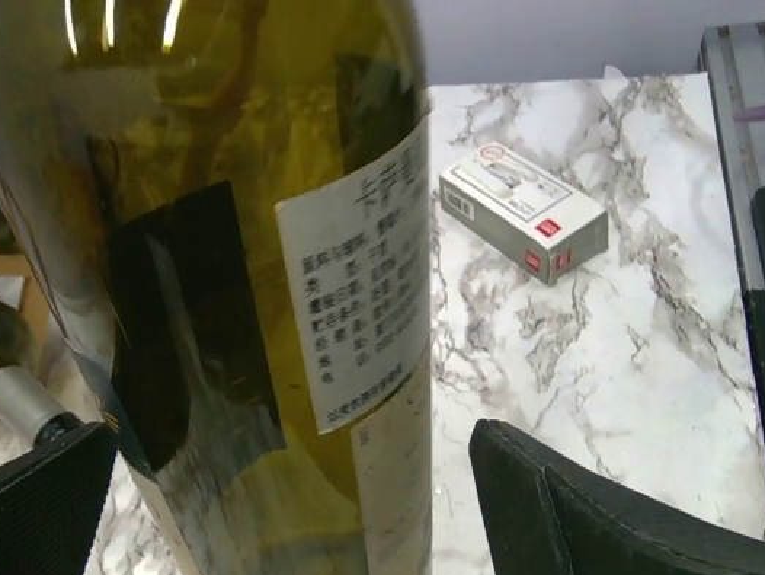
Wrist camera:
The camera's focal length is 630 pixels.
[request] Before grasping, the arm should get the small white box at x=506, y=197 into the image centre. Should the camera yaw right or left? Answer in JSON.
[reply] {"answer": "right"}
[request] To get the small white box at x=506, y=197 more centred, should the arm rotate the camera a bit right? Answer in JSON.
[reply] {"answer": "yes"}
[request] Which way should a virtual pan shift the view, left or right, so that the wine bottle at x=198, y=130 drifts toward the centre? Answer in JSON.
[reply] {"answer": "left"}
